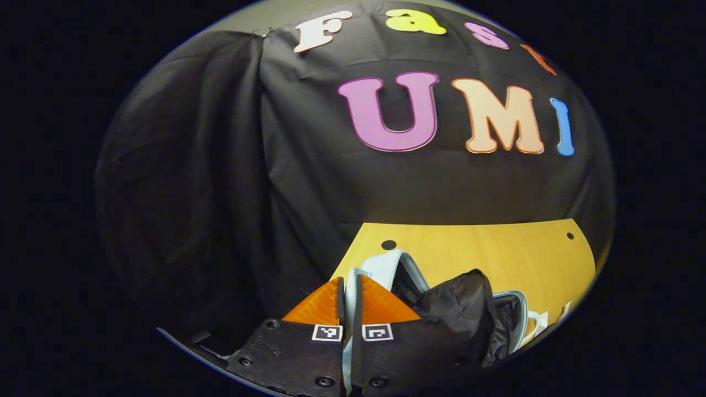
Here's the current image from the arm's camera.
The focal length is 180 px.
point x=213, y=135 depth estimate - 17 in.
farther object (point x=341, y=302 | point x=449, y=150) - Point x=449, y=150.
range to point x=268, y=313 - 26 in.
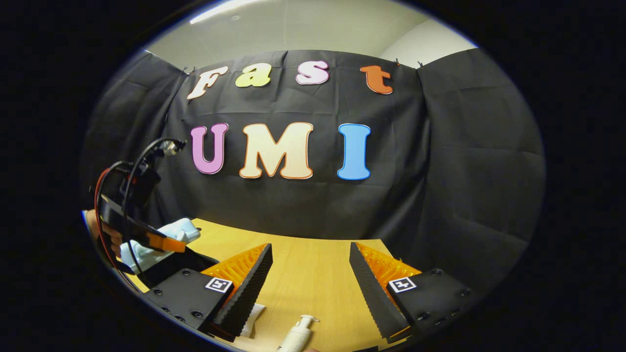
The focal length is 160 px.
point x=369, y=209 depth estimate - 30 in.
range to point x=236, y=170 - 30 in.
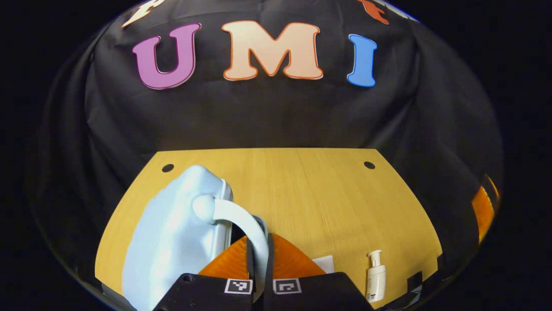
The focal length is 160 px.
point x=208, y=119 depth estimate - 21 in.
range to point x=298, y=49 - 16 in.
